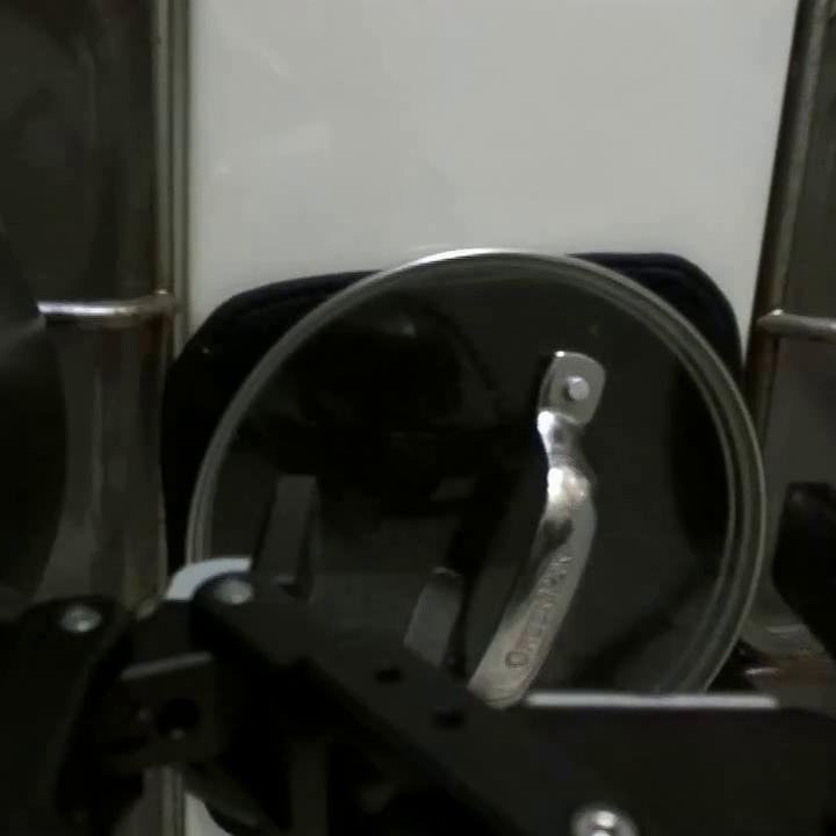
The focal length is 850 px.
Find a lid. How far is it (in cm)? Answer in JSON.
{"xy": [497, 398], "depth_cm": 24.5}
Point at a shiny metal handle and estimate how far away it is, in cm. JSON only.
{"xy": [538, 605], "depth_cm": 20.3}
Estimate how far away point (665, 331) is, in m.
0.247
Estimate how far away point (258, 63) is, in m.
0.221
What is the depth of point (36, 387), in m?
0.163
